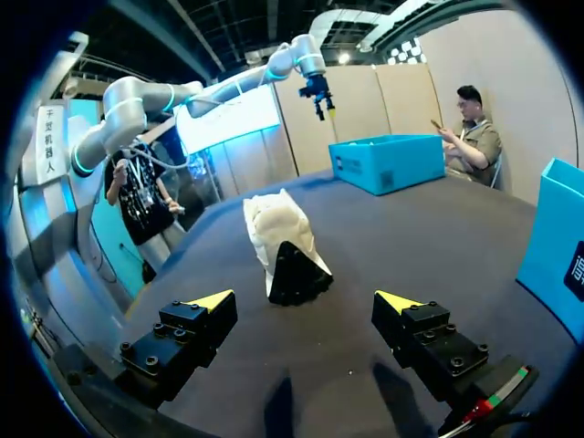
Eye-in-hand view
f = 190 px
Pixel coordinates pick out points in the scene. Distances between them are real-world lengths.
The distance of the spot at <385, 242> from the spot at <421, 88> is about 285.1 centimetres.
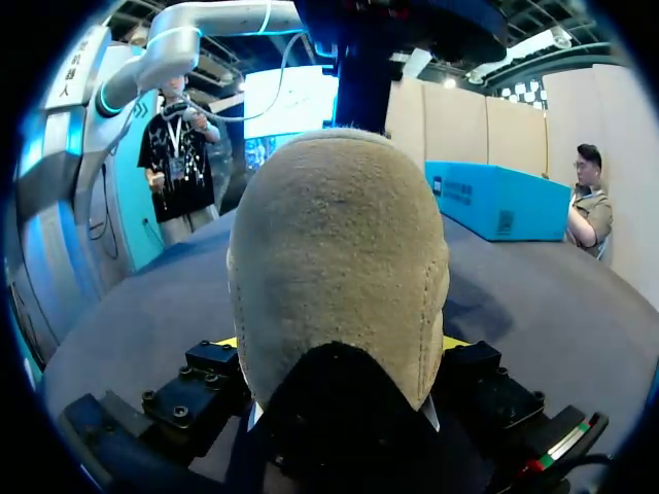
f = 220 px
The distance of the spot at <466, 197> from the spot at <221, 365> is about 48.5 centimetres.
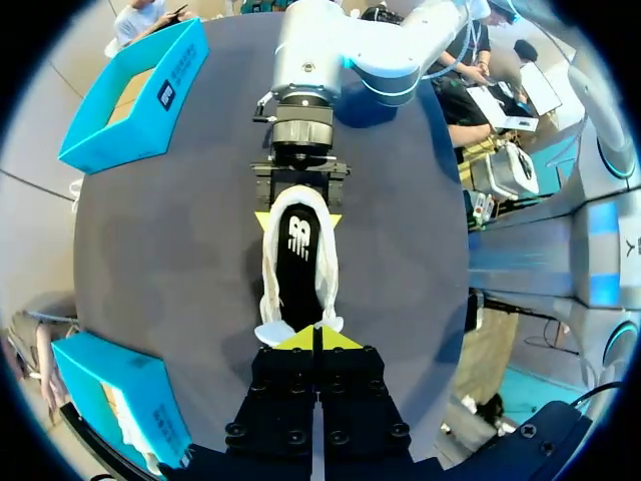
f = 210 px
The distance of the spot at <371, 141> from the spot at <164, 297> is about 48.7 centimetres.
